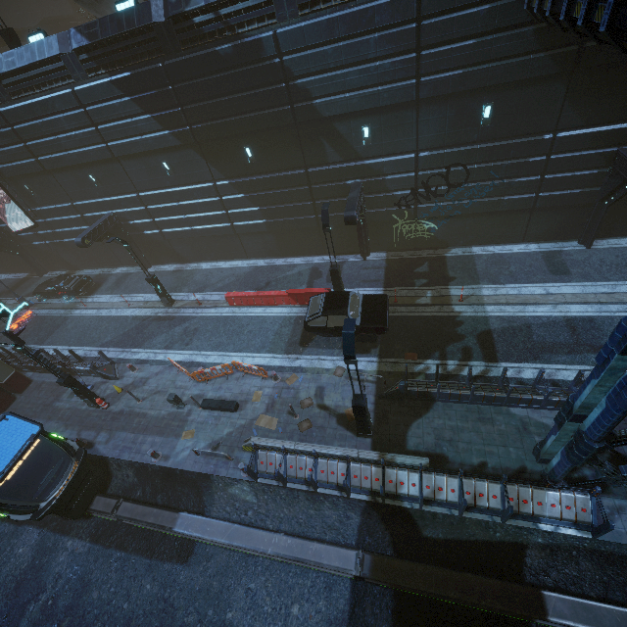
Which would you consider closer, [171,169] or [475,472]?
[475,472]

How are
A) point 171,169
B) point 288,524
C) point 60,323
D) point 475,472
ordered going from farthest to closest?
point 60,323, point 171,169, point 288,524, point 475,472

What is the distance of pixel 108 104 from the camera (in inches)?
680

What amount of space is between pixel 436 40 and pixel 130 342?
22.1m

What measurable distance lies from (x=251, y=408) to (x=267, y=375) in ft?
5.43

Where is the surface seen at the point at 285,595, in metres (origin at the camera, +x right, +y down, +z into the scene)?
(-0.93, 9.36, 10.42)

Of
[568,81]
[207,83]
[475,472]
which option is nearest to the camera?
[475,472]

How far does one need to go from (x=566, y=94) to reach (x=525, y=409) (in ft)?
44.0

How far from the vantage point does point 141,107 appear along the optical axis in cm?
1705

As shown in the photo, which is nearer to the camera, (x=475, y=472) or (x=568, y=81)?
(x=475, y=472)

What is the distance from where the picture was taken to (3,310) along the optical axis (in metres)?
13.9

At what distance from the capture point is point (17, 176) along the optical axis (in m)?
22.4

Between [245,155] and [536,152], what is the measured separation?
1491cm

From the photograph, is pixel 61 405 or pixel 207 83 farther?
pixel 61 405

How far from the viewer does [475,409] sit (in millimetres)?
12266

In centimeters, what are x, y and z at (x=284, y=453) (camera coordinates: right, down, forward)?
(-107, 518, 1164)

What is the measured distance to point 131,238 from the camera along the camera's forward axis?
2414 cm

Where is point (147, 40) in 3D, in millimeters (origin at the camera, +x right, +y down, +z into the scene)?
(-8160, -13408, 15406)

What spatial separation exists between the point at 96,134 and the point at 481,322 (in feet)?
79.0

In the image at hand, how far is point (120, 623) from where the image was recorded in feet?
35.5

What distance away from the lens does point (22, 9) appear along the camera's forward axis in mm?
30156

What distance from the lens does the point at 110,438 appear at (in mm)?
14953

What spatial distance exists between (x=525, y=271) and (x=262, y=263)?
16.4 metres
